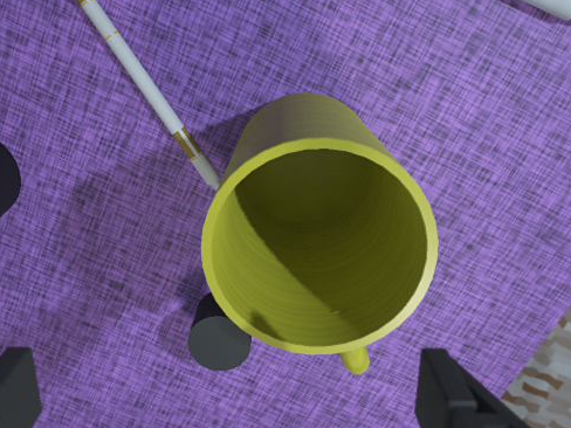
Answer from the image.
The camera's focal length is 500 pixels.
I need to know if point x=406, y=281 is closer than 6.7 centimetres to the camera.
No.
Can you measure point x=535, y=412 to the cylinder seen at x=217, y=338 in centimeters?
About 104.6 centimetres.
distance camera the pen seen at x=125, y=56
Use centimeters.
About 23.4 centimetres.
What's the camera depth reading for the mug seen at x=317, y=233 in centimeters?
About 25.1 centimetres.
